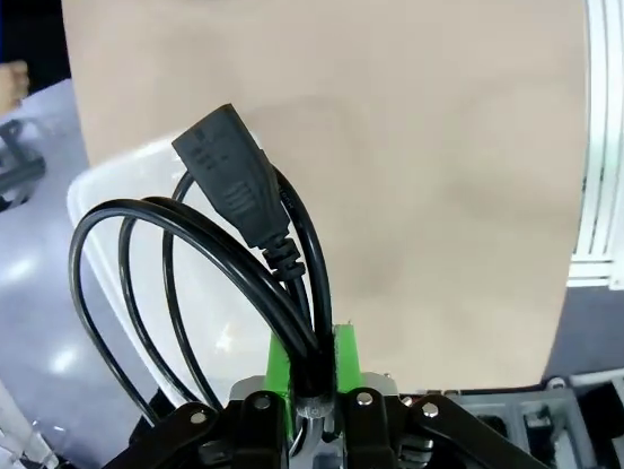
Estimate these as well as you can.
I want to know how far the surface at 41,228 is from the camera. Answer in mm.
1753
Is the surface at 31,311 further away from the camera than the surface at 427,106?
Yes.
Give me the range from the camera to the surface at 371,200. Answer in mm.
438
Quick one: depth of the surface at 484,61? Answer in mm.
355
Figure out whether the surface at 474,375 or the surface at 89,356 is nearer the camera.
surface at 474,375
